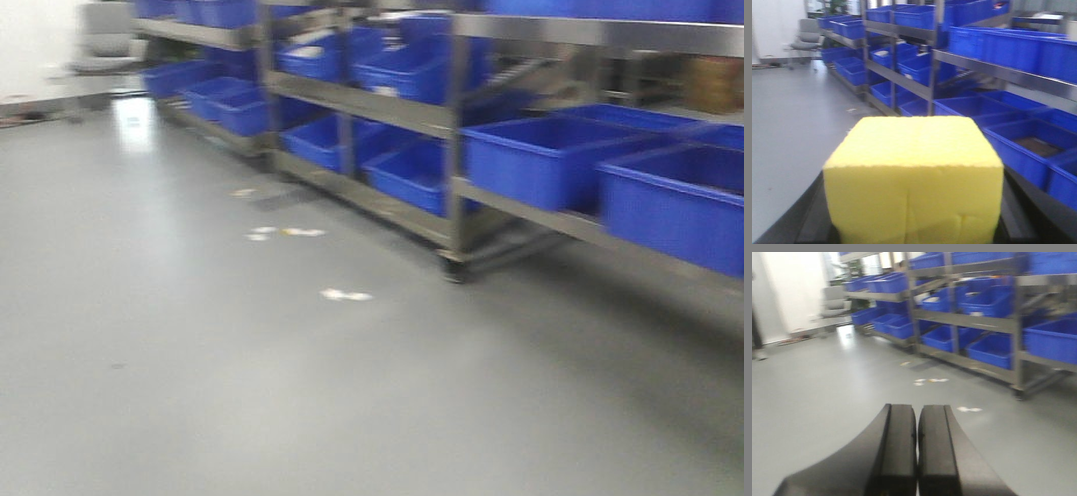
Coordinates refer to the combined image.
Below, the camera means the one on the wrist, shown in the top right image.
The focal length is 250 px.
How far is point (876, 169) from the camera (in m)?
0.075
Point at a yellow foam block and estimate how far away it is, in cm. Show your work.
Location: (913, 178)
Opposite edges: (823, 179), (1002, 179)
Apparent span = 1002 - 823 = 179 px
Physical span: about 5.5 cm
Distance from the camera = focal length * physical span / apparent span = 250 * 5.5 / 179 = 7.7 cm
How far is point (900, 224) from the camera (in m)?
0.081
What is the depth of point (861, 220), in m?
0.081
